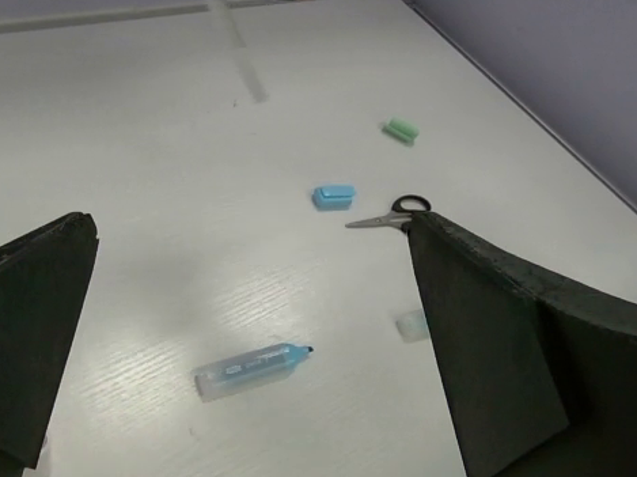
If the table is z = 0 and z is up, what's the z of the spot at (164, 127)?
approximately 0.0 centimeters
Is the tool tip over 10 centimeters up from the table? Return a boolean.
true
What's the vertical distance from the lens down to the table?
approximately 43.2 centimeters
